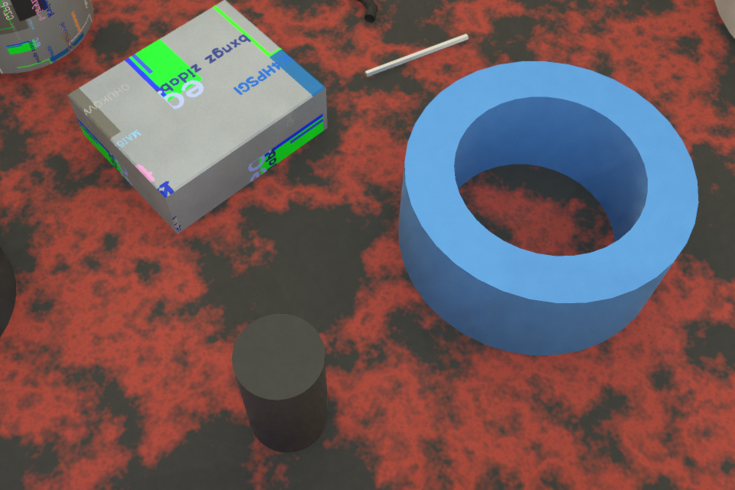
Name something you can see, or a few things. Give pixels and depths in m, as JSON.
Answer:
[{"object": "box", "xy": [200, 113], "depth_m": 0.371}]

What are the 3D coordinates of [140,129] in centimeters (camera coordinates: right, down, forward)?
(-9.7, -4.9, 36.6)

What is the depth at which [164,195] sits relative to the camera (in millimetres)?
350

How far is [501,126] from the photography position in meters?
0.370

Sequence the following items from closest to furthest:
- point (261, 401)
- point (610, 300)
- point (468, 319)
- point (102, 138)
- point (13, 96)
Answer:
1. point (261, 401)
2. point (610, 300)
3. point (468, 319)
4. point (102, 138)
5. point (13, 96)

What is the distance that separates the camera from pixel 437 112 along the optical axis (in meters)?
0.352

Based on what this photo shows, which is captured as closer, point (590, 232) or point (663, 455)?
point (663, 455)

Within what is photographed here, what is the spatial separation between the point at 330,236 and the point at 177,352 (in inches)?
3.23

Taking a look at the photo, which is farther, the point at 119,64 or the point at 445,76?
the point at 445,76

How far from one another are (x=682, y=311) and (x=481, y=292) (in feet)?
0.328

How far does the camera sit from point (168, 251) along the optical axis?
371mm

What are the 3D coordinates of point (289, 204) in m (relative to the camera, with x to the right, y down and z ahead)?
(-0.035, -0.018, 0.385)

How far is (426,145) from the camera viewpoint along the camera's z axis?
34.3 cm

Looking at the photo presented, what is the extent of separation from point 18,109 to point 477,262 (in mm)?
236

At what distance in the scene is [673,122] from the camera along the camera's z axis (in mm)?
413

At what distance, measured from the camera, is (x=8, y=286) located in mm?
351

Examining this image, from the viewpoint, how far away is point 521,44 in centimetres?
43.6

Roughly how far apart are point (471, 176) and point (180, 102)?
5.26 inches
